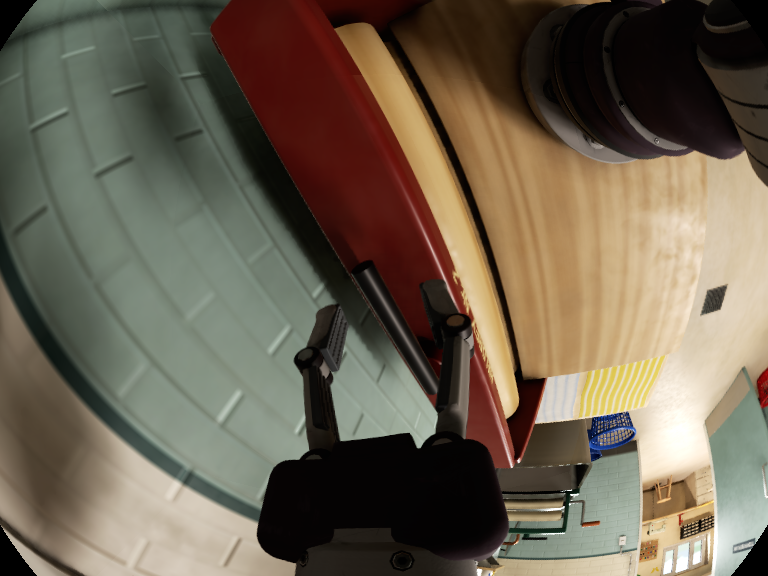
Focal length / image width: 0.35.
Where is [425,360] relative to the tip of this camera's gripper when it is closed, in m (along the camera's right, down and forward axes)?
(0.033, 0.041, 0.077)

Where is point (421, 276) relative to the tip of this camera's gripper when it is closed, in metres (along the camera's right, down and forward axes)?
(0.027, -0.024, 0.063)

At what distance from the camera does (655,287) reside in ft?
0.874

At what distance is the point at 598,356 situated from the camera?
37.9 centimetres

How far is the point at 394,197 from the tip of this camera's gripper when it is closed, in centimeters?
8.0

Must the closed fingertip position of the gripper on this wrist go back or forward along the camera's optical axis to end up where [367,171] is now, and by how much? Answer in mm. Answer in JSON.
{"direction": "forward", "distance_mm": 28}

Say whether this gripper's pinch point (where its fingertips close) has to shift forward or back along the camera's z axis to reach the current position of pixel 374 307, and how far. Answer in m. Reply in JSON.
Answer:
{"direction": "forward", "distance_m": 0.050}

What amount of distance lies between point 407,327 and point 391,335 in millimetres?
13

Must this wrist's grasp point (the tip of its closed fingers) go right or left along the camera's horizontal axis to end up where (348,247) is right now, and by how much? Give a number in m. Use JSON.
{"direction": "left", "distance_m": 0.026}

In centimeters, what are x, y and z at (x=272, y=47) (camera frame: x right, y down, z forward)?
(-7.2, -15.6, 11.7)

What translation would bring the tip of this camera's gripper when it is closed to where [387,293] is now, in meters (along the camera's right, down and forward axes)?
(0.003, -0.012, 0.047)

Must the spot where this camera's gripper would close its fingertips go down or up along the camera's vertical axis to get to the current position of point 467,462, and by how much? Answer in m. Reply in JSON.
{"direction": "down", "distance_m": 0.019}

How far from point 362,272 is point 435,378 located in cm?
11.4

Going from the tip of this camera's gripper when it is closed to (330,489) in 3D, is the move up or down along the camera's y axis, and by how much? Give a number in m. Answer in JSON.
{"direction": "down", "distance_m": 0.027}

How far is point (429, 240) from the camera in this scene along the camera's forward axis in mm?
175

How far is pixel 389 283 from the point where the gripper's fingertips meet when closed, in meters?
0.080

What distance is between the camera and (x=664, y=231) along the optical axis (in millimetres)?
221

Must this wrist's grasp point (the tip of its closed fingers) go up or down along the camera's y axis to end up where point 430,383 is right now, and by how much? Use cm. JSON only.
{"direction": "down", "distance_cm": 6.3}

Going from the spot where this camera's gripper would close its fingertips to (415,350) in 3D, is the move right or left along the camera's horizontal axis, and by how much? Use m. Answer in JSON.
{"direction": "right", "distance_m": 0.024}
